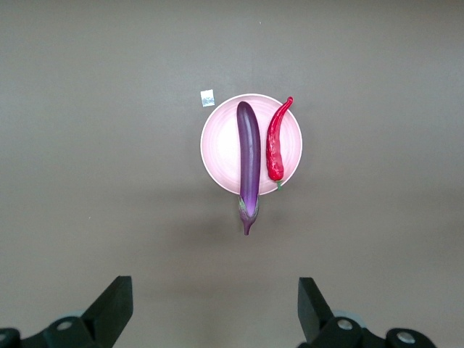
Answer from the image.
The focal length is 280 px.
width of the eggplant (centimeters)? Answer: The eggplant is approximately 3.5 cm in width.
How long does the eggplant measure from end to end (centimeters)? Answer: Based on the photo, the length of the eggplant is estimated at 23.0 cm.
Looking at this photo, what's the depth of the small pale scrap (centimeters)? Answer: Looking through the camera, the small pale scrap is about 55.2 cm away.
